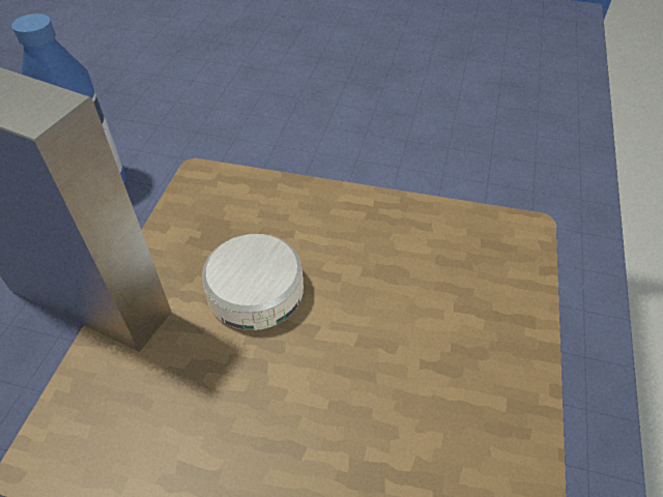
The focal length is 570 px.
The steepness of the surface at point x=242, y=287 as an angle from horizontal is 0 deg.
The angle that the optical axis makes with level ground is 49 deg.
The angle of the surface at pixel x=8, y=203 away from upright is 0 deg.
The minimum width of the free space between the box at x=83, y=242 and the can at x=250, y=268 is 32 millimeters.
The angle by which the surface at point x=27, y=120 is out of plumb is 90 deg.
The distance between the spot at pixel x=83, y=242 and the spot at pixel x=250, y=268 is 149 millimeters.
